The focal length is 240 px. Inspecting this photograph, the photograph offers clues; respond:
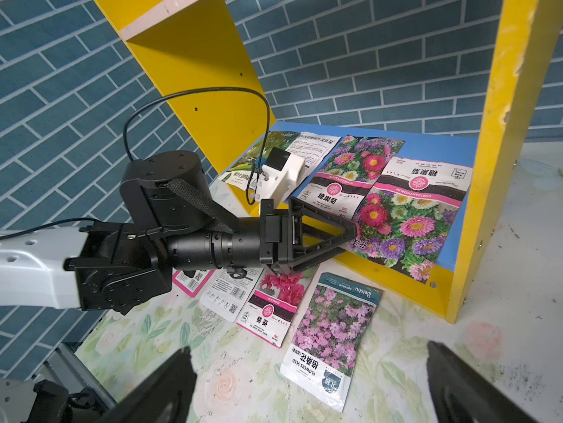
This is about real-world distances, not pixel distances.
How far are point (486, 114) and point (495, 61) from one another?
26 millimetres

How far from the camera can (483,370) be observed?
269mm

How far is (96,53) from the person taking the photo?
26.31 inches

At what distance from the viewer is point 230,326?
465mm

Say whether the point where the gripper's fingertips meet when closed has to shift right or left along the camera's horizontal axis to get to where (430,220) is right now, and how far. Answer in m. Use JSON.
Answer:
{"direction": "right", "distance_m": 0.171}

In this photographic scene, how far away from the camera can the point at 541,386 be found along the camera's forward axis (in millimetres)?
239

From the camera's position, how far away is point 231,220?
0.873 ft

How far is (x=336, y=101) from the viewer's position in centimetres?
64.8

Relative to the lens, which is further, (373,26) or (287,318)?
(373,26)

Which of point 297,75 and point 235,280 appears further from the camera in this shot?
point 297,75

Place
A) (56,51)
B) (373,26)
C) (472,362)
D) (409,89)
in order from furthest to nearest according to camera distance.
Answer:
(56,51), (409,89), (373,26), (472,362)

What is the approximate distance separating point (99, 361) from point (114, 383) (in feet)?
0.290

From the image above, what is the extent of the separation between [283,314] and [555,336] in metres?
0.379

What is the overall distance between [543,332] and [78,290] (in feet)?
1.736

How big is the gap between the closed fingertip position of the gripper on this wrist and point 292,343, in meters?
0.335

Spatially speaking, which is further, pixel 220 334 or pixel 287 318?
pixel 220 334

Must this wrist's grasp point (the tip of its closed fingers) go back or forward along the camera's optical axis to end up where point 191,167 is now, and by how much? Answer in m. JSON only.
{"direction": "forward", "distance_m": 0.143}

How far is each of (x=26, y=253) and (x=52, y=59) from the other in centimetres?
59.7

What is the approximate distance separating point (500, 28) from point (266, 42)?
0.647 meters

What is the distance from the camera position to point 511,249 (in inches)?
13.31

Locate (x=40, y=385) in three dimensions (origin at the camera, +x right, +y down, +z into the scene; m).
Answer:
(-0.362, 0.246, 0.389)

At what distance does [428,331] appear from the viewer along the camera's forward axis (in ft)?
1.051

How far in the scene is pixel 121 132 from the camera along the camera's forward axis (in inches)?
28.43

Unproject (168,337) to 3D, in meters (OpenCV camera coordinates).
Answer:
(-0.232, 0.245, 0.511)

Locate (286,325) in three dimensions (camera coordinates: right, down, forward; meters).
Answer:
(0.012, 0.190, 0.416)

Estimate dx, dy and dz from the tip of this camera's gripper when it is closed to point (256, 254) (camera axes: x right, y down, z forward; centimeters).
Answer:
(-3.6, -0.9, 17.0)

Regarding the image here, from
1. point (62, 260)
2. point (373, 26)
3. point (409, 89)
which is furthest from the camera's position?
point (409, 89)
